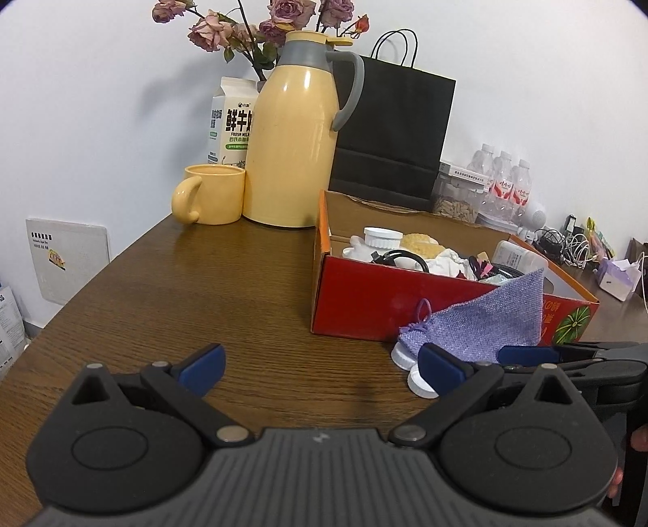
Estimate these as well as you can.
- Checking: how far is pixel (304,81) from my camera right now? Use cm. Round it. Format: JSON
- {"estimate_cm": 37}
- Range to pixel (241,187)? Use cm. Round it. Format: JSON
- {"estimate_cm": 43}
- Is pixel (219,494) nearer the camera than pixel (472,69), or is it the reverse? Format: JSON
- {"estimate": "pixel (219,494)"}
